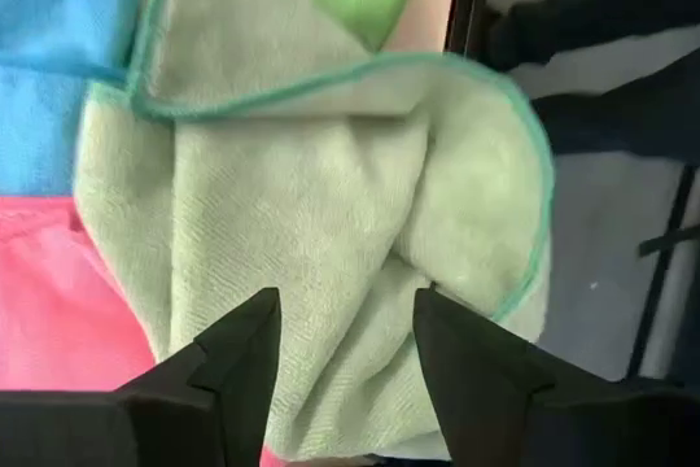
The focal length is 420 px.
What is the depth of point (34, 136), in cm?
16.5
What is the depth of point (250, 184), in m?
0.16
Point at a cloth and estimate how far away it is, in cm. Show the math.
Pixel: (329, 174)
Edge pixels: (83, 220), (548, 241)
Size in pixels = √((548 - 83)² + (241 - 220)²) = 465 px
Real size ≈ 19.3 cm
Depth = focal length · real size / size in pixels = 420 · 19.3 / 465 = 17.4 cm
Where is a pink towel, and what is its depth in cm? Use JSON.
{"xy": [16, 322], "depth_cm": 16.4}
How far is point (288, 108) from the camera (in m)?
0.17
